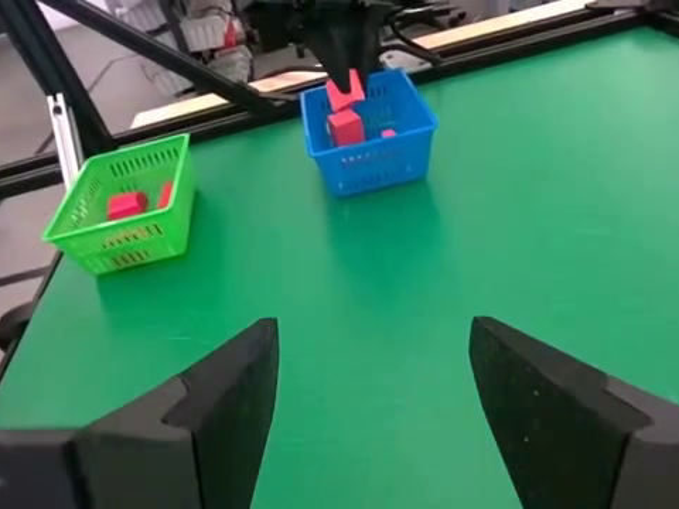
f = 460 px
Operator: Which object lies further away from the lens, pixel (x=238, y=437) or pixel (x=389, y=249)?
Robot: pixel (x=389, y=249)
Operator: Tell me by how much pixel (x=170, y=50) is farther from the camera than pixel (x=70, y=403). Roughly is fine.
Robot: approximately 21 cm
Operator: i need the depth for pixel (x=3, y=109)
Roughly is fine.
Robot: approximately 305 cm
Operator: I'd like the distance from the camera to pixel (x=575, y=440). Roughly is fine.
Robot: approximately 7 cm
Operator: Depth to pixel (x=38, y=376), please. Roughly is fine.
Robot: approximately 34 cm
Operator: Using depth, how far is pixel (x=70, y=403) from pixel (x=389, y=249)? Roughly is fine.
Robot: approximately 26 cm
